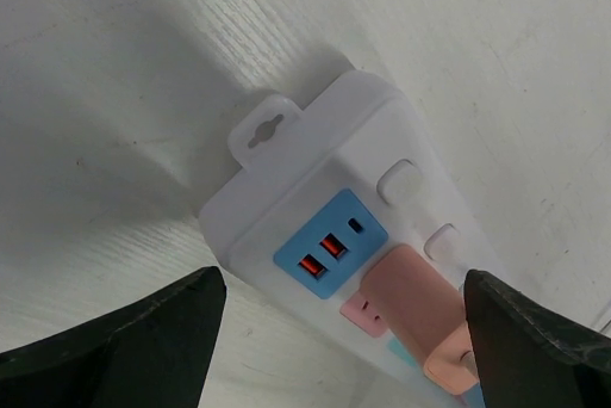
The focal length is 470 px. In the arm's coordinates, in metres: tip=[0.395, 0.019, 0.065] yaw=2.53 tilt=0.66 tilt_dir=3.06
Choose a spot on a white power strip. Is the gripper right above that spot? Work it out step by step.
White power strip: at (342, 180)
Going straight down, the gripper lands at: (320, 258)
Error right in the image ≈ 0.010 m
Error up in the image ≈ 0.026 m
Image right, in the arm's axes = (cos(yaw), sin(yaw)) = (cos(2.53), sin(2.53)) = (-0.819, 0.574)
Image up, in the arm's axes = (-sin(yaw), cos(yaw)) = (-0.574, -0.819)
Move = error right × image right + error up × image up = 0.010 × (-0.819, 0.574) + 0.026 × (-0.574, -0.819) = (-0.023, -0.016) m
Goal = tip + move = (0.395, 0.019) + (-0.023, -0.016) = (0.372, 0.003) m
Distance to move = √((-0.023)² + (-0.016)²) = 0.028 m
Lined up (within 0.02 m)? 0.028 ≥ 0.02, so no
